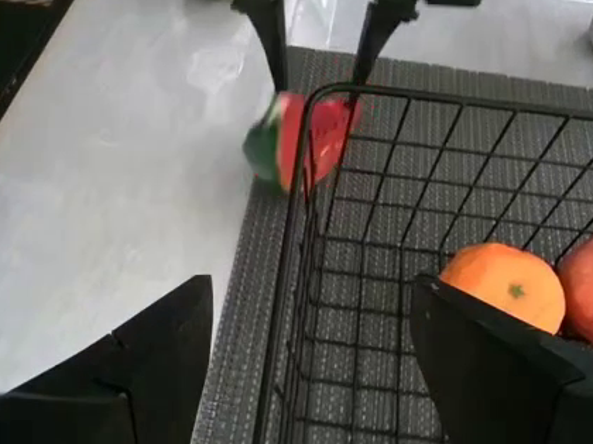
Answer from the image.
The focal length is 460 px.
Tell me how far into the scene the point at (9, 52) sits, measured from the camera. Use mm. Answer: 1555 mm
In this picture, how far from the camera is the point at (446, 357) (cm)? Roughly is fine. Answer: 9 cm
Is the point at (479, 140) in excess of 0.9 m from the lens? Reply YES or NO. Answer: NO
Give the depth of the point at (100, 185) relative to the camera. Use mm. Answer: 353 mm
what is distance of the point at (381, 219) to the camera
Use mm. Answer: 350 mm
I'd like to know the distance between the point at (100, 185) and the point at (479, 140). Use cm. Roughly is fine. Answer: 31 cm
